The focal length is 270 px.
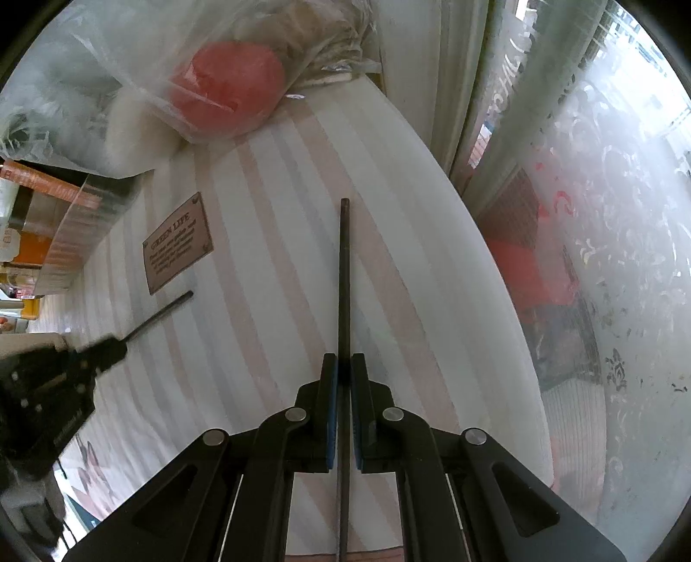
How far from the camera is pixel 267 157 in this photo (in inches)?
6.16

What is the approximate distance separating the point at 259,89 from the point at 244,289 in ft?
0.42

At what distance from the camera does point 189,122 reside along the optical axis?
0.368 ft

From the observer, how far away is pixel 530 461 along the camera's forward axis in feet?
0.36

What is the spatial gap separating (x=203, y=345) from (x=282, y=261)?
0.258ft

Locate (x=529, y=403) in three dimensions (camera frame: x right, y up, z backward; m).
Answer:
(0.108, -0.064, -0.118)

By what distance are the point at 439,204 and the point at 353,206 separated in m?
0.05

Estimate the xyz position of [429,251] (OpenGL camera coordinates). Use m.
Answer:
(0.045, 0.022, -0.134)

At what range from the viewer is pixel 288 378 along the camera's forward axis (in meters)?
0.14

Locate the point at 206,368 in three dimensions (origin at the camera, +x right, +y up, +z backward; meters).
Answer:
(-0.091, -0.050, -0.155)

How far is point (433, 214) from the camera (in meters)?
0.14

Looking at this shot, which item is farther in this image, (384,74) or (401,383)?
(384,74)

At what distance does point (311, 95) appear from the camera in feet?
0.51

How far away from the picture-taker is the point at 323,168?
14.8cm

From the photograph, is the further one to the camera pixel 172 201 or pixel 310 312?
pixel 172 201

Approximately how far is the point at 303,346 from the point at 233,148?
0.488 feet

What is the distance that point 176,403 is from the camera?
0.16 m

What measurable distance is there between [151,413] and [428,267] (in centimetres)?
24.0

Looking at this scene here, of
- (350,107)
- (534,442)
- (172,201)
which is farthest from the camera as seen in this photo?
(172,201)

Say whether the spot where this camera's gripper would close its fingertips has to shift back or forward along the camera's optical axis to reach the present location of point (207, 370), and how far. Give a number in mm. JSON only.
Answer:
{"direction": "forward", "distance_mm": 26}

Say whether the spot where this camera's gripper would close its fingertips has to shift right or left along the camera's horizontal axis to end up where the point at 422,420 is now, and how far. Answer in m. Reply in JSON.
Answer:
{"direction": "right", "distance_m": 0.023}

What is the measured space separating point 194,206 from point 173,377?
127mm

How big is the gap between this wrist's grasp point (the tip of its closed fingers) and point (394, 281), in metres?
0.05

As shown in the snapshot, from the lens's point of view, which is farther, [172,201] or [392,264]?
[172,201]

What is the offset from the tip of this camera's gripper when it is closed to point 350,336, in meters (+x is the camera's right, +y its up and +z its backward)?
(0.002, 0.013, -0.010)

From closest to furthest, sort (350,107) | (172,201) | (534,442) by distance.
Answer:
(534,442) → (350,107) → (172,201)

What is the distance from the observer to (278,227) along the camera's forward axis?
15.1 centimetres
